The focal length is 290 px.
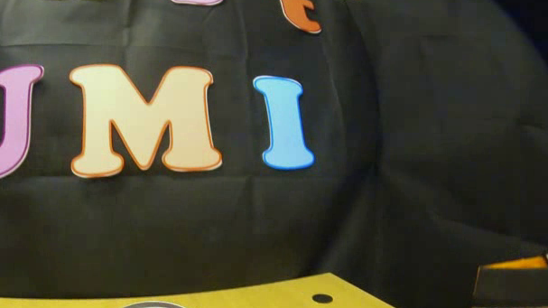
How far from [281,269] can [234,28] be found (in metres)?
0.770

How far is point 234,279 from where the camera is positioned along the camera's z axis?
0.695 metres

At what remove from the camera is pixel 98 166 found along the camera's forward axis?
1.762 feet

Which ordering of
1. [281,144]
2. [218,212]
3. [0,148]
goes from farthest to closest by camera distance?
1. [281,144]
2. [218,212]
3. [0,148]

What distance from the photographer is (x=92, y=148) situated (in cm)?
53.3

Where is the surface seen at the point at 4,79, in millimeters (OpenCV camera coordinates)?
(-565, -251, 430)

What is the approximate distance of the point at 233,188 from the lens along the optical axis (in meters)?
0.707

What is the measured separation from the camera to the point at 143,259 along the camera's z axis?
57.9cm

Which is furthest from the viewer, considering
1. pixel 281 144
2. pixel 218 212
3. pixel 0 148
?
pixel 281 144

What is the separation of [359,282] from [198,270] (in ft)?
1.631

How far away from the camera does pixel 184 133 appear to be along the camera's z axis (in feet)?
2.132

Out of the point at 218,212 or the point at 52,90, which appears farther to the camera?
the point at 218,212

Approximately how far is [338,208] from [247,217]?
10.63 inches

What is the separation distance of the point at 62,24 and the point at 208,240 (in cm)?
73.4

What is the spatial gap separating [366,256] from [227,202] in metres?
0.473

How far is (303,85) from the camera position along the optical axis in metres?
0.843

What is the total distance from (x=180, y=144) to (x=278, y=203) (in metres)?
0.306

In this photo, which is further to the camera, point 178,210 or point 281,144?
point 281,144

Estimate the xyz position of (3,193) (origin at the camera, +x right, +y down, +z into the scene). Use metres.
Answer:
(-0.565, 0.065, 0.408)

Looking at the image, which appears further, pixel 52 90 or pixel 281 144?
pixel 281 144

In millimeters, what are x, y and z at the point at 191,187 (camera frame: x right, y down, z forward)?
(-191, 88, 648)

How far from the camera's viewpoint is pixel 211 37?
725 millimetres

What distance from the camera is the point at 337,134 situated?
84.6 centimetres
